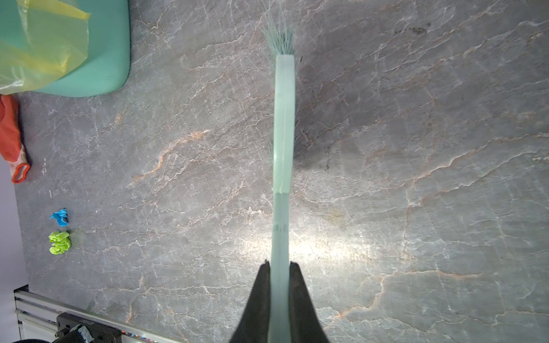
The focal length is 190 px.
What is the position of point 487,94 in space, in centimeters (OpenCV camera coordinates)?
(17.6, -5.6, 16.1)

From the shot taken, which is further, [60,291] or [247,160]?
[60,291]

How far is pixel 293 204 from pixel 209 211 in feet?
0.401

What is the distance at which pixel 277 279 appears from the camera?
8.0 centimetres

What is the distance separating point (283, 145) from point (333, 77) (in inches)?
5.66

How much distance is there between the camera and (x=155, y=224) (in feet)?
1.006

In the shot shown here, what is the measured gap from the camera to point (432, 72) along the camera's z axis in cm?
17.3

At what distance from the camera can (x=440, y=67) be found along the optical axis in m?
0.171

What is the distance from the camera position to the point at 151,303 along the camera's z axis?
0.322 meters

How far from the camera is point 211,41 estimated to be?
25.0 centimetres

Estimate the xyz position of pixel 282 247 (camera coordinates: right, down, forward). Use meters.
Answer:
(0.002, 0.035, 0.089)

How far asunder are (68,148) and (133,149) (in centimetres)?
18.7

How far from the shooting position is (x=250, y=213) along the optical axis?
0.805 feet

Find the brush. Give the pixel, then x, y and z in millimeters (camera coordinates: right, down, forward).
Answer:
[284, 119], at (3, -21, 92)

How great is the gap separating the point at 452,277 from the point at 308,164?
0.541 feet

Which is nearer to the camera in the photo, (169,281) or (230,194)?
(230,194)

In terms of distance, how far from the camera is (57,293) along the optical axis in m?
0.431

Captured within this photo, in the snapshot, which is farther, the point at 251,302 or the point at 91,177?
the point at 91,177
